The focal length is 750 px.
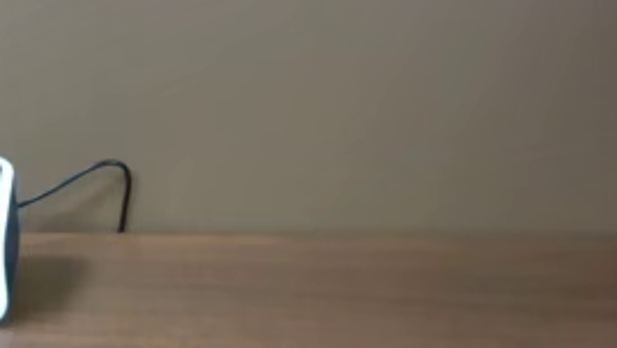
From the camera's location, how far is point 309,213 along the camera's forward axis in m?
0.630

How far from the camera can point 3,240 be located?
0.469 metres

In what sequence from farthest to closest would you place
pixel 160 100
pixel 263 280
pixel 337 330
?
pixel 160 100 > pixel 263 280 > pixel 337 330

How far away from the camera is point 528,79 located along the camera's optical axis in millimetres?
598

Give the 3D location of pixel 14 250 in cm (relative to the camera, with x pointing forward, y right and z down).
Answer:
(50.8, -21.0, 5.3)

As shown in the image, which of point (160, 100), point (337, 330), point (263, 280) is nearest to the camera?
point (337, 330)

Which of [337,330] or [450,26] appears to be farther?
[450,26]

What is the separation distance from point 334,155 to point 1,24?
28.2cm

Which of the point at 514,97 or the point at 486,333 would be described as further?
the point at 514,97

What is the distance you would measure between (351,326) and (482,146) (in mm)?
195

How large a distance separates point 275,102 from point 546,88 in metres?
0.195

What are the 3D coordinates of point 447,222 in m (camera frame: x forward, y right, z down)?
(0.638, 0.107, 0.040)

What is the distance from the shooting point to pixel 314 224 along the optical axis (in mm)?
634

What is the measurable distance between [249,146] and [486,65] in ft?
0.594

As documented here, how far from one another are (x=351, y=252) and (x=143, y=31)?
23.4 centimetres

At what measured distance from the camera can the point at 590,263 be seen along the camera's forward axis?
1.953 ft

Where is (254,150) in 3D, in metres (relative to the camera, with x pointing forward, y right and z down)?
(0.608, -0.045, -0.018)

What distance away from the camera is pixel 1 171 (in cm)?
52.1

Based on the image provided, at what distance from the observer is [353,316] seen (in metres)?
0.508

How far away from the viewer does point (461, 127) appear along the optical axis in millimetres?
609

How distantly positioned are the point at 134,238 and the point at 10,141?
13.3 centimetres

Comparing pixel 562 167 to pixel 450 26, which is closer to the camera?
pixel 450 26

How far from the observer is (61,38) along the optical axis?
0.569 meters
